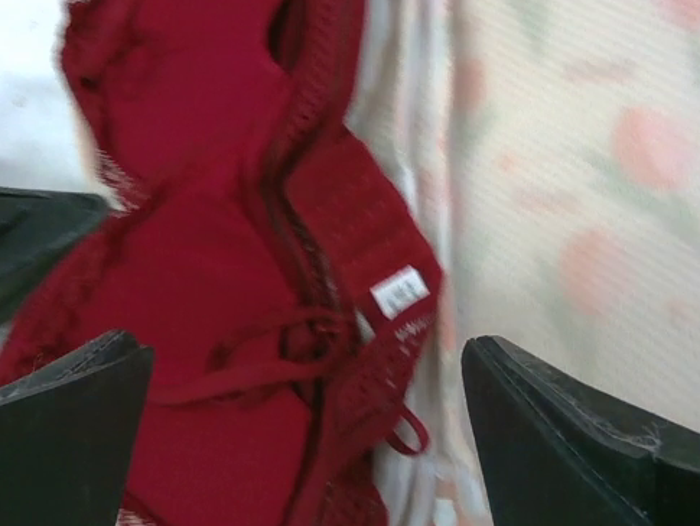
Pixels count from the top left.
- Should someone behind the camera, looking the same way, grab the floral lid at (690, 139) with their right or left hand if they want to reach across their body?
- Left
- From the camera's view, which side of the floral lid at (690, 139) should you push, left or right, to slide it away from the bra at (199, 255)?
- Left
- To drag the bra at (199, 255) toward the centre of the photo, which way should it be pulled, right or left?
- Right
